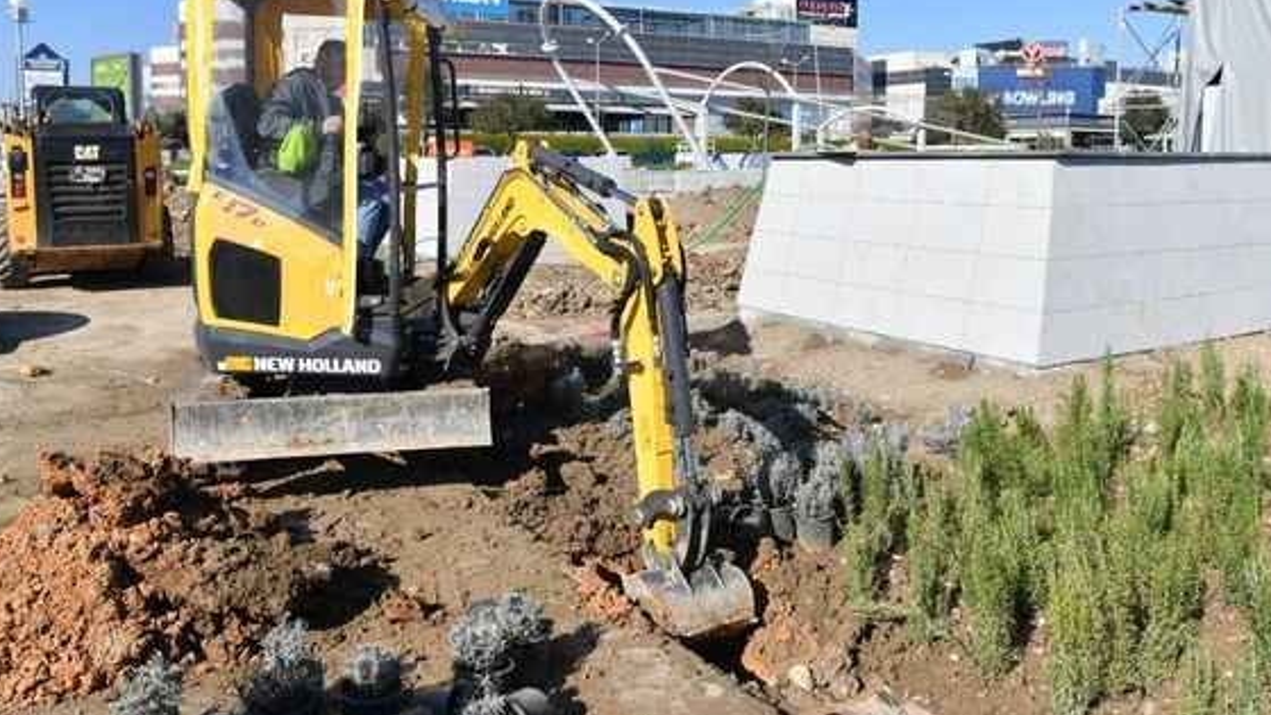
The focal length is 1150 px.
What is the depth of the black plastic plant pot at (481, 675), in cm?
386.5
